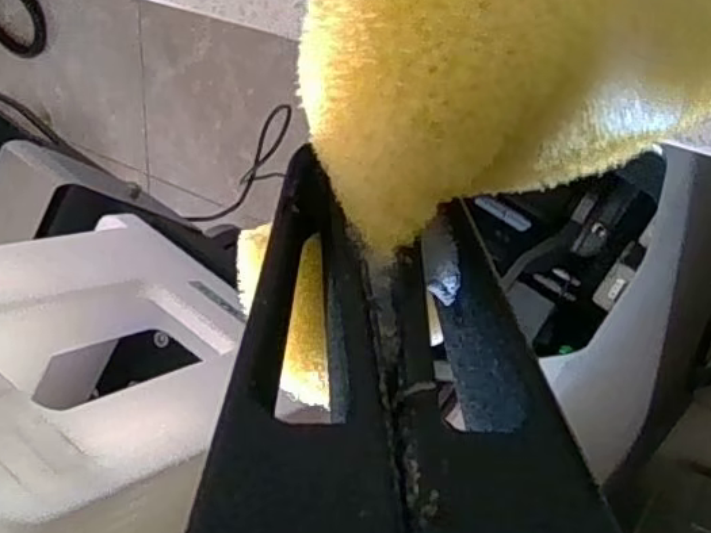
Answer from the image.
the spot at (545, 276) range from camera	1.22 m.
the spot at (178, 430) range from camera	0.34 m.
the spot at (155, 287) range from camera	0.46 m.
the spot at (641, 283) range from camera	1.05 m.
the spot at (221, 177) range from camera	1.73 m.
